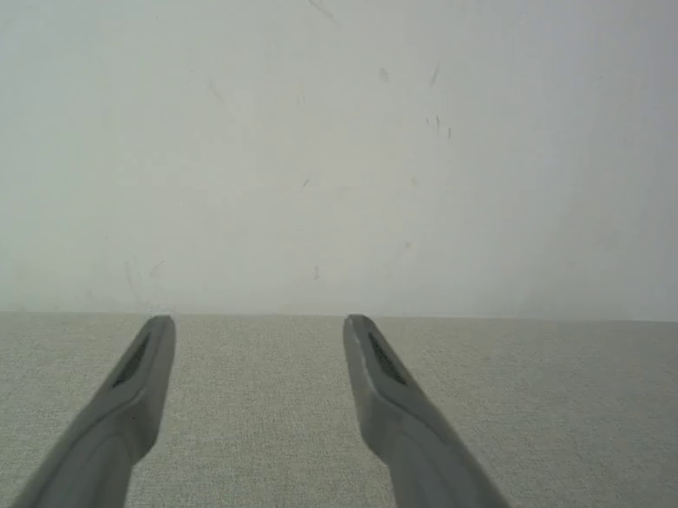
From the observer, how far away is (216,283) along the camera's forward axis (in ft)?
2.035

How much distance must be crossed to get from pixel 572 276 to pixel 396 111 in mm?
401

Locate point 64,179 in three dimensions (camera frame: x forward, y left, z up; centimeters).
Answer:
(53.2, 36.6, 10.2)

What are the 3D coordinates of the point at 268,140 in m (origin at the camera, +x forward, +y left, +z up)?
(0.577, 0.096, 0.150)

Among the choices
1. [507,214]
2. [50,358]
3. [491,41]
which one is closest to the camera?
[50,358]

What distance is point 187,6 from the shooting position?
512 mm

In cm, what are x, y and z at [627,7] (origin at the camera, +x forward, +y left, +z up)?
(62.8, -37.4, 32.2)

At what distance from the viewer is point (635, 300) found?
2.574 feet

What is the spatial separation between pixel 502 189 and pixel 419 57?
0.731ft

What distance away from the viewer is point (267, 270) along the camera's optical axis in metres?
0.631

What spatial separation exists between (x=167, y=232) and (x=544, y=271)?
0.586m

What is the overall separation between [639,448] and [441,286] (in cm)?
39.0

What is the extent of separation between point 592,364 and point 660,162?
428mm

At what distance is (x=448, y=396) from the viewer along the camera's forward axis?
1.153ft

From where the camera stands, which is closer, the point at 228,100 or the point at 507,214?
the point at 228,100

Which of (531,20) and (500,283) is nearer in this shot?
(531,20)

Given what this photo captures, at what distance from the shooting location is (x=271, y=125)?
1.879 feet

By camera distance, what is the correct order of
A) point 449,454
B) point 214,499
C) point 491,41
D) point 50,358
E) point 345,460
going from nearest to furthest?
point 449,454, point 214,499, point 345,460, point 50,358, point 491,41

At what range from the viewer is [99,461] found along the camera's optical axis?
0.062 metres

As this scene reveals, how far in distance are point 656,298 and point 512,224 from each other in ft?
1.060

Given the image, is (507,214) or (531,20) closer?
(531,20)

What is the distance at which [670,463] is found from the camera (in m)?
0.313

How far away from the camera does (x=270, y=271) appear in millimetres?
632
